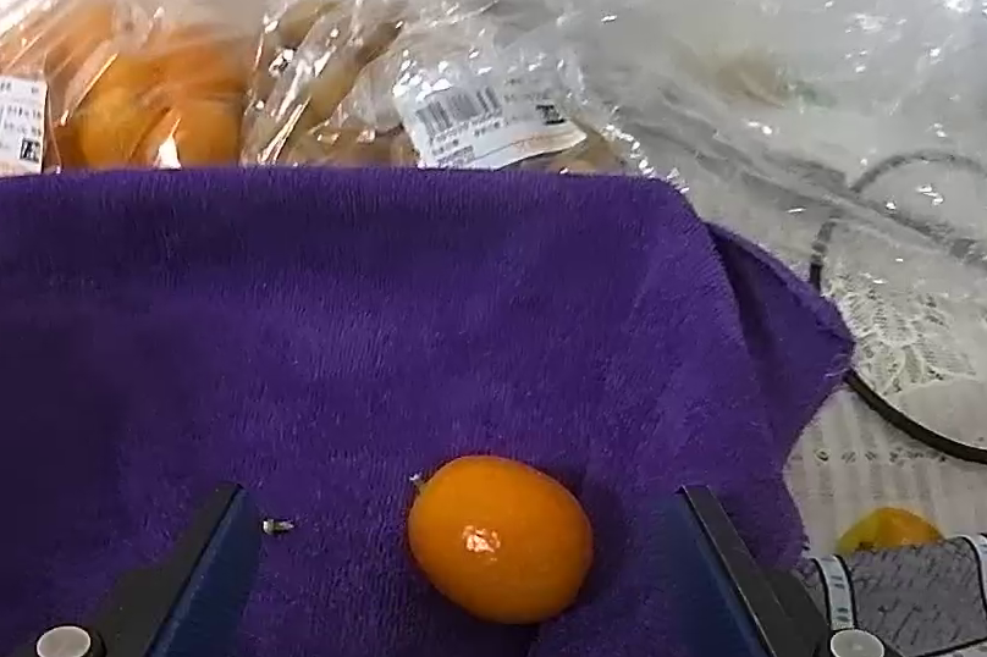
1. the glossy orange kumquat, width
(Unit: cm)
3.6
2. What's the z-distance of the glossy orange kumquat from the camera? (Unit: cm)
13.1
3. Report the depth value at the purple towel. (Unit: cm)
19.5
